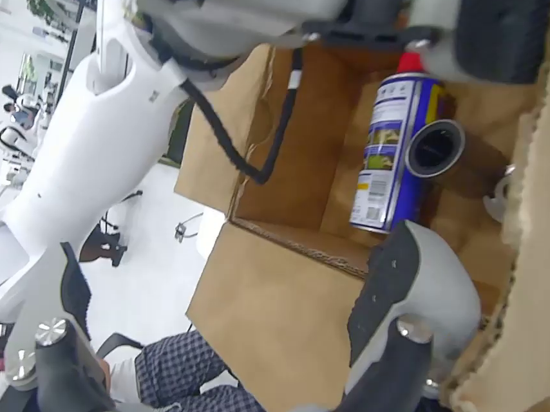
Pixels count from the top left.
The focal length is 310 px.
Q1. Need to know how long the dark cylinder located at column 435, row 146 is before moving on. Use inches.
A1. Around 3.4 inches, longest side.

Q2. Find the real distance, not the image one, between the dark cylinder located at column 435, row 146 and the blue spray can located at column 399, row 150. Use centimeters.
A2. Somewhere around 3.2 centimeters.

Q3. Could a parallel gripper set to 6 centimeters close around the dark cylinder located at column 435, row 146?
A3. yes

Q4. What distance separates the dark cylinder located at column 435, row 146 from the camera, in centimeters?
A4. Its depth is about 26.2 centimeters.

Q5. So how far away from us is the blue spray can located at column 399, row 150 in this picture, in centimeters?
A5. The camera is 28.8 centimeters from the blue spray can located at column 399, row 150.

